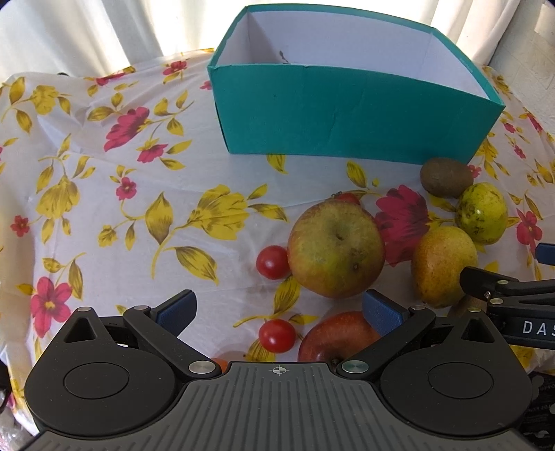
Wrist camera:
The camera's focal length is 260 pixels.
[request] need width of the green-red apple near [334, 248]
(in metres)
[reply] About 0.065 metres
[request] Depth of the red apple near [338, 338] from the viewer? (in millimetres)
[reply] About 142 millimetres
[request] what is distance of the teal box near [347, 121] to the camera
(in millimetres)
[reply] About 214 millimetres
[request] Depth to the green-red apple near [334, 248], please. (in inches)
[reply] About 6.3 inches
